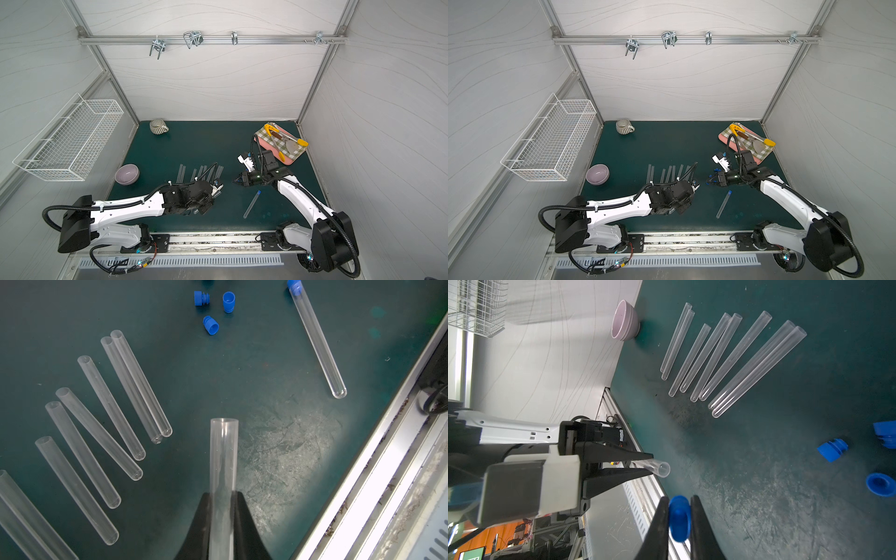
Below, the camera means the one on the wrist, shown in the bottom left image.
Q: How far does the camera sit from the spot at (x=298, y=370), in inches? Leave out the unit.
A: 7.8
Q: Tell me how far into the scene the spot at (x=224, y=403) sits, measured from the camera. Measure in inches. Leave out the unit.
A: 7.7
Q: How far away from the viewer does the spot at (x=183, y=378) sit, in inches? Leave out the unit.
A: 8.0
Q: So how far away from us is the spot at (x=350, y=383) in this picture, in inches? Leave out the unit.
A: 7.6
